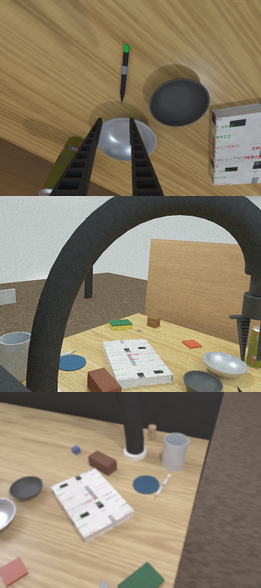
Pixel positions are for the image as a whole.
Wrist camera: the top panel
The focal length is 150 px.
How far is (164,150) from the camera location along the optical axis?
1.252 ft

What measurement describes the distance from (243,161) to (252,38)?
27.5cm

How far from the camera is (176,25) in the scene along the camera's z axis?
227 millimetres

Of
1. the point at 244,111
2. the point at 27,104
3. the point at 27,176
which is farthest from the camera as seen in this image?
the point at 27,176

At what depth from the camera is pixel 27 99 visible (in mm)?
327

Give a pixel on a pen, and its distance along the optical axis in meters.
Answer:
(124, 70), 0.262 meters

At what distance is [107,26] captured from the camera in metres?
0.235

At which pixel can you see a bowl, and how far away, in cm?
(179, 102), 29.5 cm

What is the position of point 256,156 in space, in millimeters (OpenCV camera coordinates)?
(280, 128, 330)

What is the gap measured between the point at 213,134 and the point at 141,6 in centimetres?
28.9

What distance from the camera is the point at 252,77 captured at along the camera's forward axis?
261 millimetres

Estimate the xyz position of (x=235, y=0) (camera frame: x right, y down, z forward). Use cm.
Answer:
(14.5, -13.4, 20.4)

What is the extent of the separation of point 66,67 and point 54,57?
2.5 cm

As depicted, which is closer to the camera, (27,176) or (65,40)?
(65,40)

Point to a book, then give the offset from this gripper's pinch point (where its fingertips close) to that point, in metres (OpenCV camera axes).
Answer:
[236, 145], offset (0.244, 0.072, 0.130)

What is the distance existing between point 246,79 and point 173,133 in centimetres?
17.9

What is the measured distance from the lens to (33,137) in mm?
394

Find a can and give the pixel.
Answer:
(61, 164)

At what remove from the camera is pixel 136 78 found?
27.9 centimetres

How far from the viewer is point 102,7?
221 millimetres

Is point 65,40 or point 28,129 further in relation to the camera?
point 28,129
